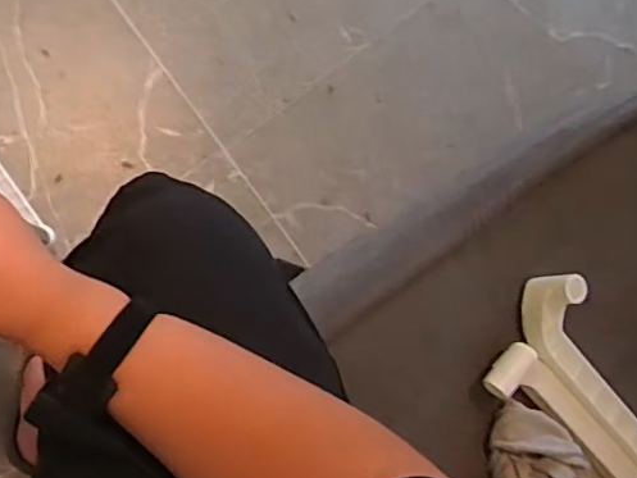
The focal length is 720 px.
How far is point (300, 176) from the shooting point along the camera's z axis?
41.71 inches

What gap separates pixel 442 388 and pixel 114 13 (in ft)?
2.143

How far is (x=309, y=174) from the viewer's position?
106.0cm

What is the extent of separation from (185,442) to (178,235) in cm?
20.4

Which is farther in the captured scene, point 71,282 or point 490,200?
point 490,200

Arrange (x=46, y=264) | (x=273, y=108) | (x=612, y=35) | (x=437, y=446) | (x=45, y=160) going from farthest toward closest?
1. (x=612, y=35)
2. (x=273, y=108)
3. (x=45, y=160)
4. (x=437, y=446)
5. (x=46, y=264)

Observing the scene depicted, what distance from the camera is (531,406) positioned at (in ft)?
2.427

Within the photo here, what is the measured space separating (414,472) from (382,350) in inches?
11.75

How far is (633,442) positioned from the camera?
2.511 feet

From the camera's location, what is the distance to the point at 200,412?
42.2 centimetres

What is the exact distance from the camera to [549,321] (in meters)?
0.712

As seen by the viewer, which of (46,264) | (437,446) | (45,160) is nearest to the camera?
(46,264)

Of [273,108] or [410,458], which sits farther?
[273,108]

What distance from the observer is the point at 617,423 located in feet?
2.475

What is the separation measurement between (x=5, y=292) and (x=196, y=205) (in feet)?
0.651

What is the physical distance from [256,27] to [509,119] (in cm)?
41.5

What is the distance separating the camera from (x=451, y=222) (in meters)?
0.730

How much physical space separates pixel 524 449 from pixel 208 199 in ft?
1.300

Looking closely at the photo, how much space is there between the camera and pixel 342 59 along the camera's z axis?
3.498 ft

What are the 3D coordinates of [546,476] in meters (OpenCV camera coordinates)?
(0.216, 0.228, 0.708)

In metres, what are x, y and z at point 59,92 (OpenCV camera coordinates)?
(-0.345, -0.195, 0.939)

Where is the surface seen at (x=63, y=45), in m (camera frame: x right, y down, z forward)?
(-0.343, -0.260, 0.953)

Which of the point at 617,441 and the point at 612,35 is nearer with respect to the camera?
the point at 617,441
